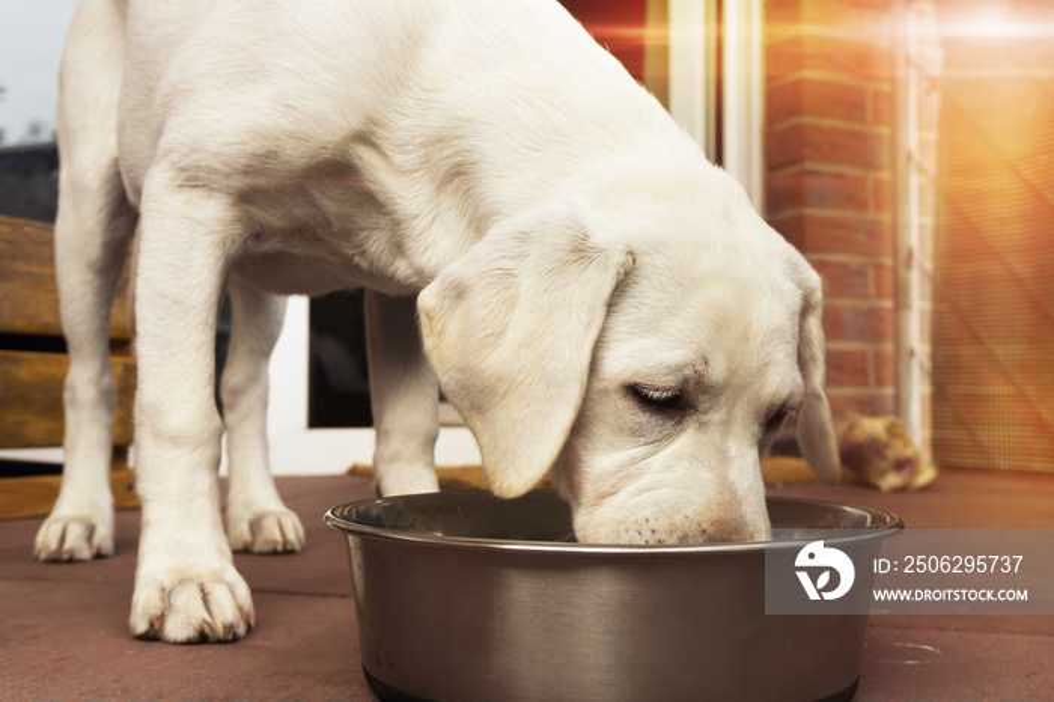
What is the real-world size of the metal bowl rim at its longest?
(a) 0.240 m
(b) 0.499 m
(c) 0.115 m
Answer:
a
distance camera the metal bowl rim
(a) 0.296 m
(b) 0.603 m
(c) 1.226 m
(d) 0.146 m
Answer:
b
